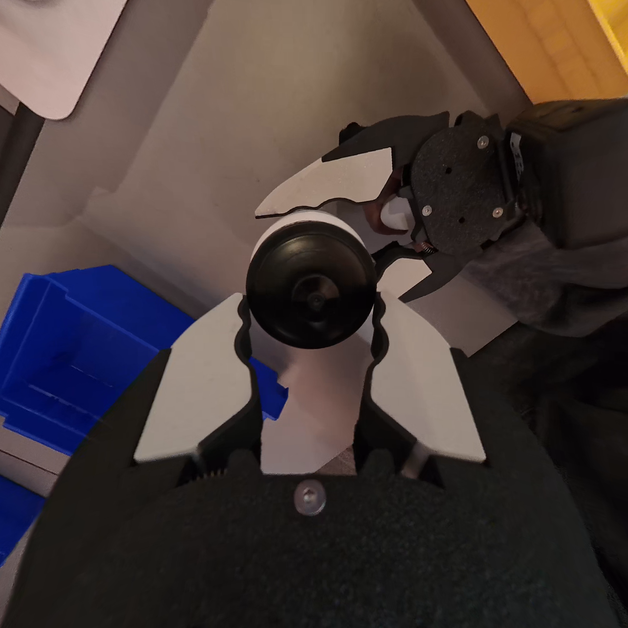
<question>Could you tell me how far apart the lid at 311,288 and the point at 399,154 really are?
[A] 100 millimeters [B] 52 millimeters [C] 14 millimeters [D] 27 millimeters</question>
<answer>[A] 100 millimeters</answer>
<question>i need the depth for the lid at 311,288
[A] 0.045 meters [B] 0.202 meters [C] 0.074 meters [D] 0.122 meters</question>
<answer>[D] 0.122 meters</answer>
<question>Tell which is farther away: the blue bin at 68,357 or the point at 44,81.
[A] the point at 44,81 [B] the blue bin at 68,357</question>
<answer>[B] the blue bin at 68,357</answer>
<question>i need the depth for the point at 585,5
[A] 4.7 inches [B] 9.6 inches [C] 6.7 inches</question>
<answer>[C] 6.7 inches</answer>
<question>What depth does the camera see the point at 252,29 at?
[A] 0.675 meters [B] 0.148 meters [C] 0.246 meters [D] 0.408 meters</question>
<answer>[C] 0.246 meters</answer>
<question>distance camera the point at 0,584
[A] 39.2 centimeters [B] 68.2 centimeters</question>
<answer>[B] 68.2 centimeters</answer>
